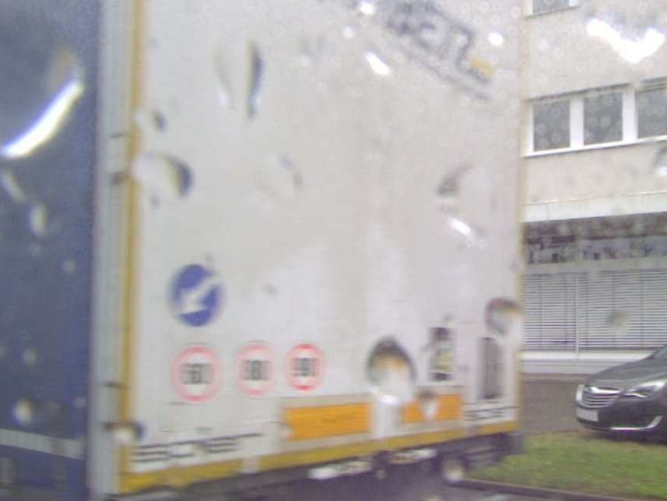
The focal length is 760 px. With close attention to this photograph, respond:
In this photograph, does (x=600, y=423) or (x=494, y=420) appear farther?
(x=600, y=423)

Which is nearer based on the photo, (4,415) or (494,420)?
(4,415)

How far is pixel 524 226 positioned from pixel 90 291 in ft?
7.92

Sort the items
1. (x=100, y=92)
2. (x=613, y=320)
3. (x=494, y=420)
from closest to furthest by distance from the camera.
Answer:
(x=100, y=92) < (x=494, y=420) < (x=613, y=320)

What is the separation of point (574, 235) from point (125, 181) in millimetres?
18819

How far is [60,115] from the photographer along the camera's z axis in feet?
8.39

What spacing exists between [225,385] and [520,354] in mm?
1971

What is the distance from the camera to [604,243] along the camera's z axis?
884 inches

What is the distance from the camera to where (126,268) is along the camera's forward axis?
2.28 m

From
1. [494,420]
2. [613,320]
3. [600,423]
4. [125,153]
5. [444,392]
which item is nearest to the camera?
[125,153]

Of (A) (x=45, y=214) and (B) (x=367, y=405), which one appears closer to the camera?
(A) (x=45, y=214)

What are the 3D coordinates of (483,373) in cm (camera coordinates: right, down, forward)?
(78, 61, 384)

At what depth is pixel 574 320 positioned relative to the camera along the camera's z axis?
19.5 m

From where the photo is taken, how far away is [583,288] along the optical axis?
19399mm

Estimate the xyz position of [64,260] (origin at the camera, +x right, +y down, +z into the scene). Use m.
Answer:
(-0.80, 0.04, 2.49)

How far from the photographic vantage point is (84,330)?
2400 mm

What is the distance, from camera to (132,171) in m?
2.32

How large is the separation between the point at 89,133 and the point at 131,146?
0.23 m

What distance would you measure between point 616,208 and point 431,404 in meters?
15.0

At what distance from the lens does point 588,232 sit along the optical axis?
63.8 feet

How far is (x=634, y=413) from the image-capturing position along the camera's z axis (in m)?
8.31

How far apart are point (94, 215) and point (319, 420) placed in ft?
3.50

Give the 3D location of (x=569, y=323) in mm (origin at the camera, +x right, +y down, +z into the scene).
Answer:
(6305, 1838, 19543)
